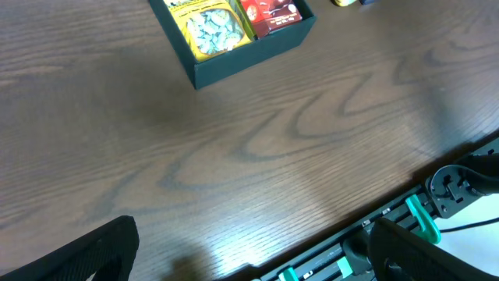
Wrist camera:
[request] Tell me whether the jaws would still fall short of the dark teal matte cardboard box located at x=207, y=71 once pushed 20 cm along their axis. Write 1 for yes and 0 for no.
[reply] 1
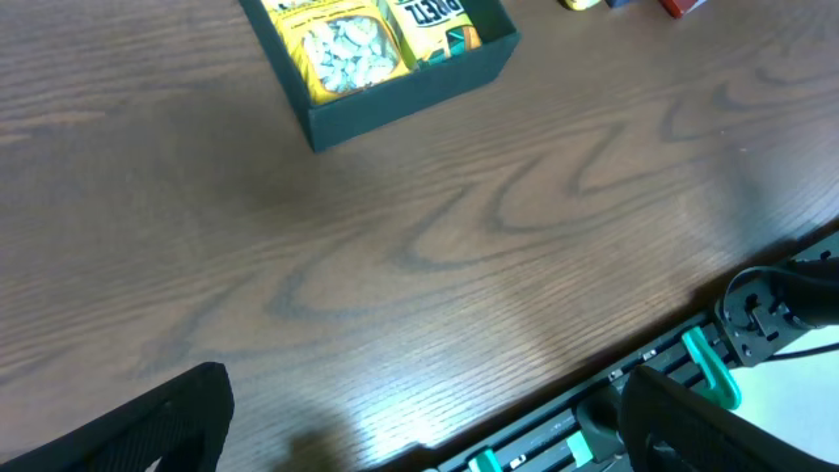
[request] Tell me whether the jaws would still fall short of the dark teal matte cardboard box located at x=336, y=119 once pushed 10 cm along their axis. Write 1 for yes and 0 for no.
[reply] 1
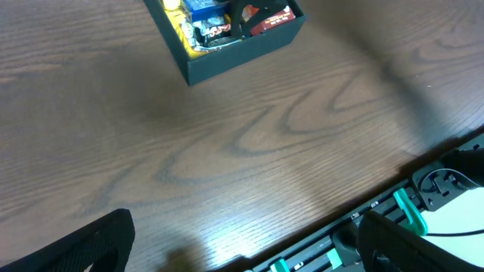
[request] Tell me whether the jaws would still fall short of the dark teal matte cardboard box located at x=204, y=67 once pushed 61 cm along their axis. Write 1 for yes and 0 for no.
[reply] 0
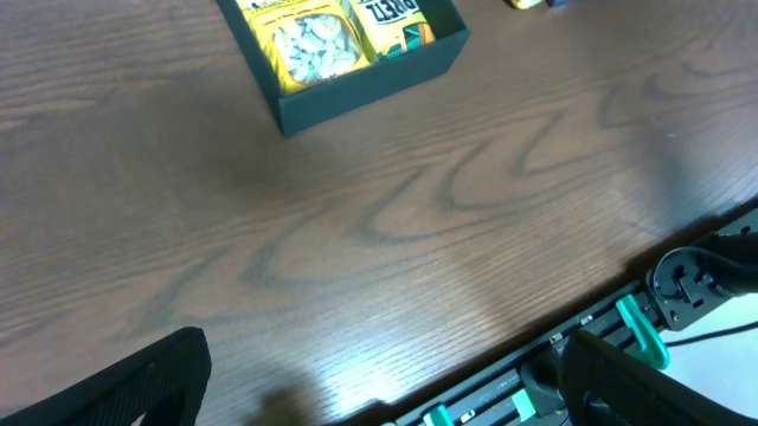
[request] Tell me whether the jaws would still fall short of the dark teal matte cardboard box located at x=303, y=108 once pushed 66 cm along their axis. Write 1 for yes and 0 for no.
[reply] 0
